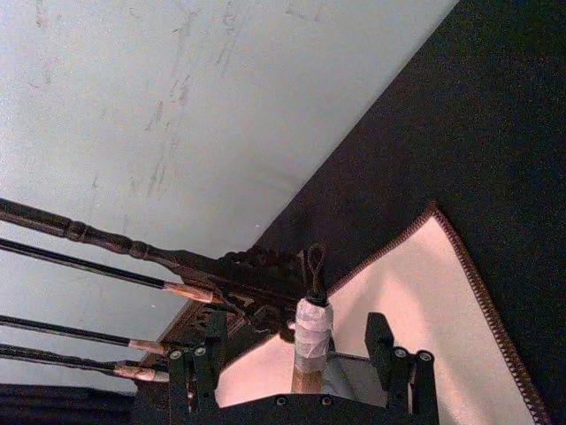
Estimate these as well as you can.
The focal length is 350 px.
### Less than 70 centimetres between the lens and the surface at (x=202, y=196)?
Yes.

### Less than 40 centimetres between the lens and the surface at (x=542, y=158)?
Yes.

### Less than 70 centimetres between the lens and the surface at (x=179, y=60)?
Yes.

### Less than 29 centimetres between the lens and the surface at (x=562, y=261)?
Yes.

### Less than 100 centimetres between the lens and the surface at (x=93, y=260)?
Yes.

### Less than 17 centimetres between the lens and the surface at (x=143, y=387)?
No.

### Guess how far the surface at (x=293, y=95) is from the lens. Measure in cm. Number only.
33.9

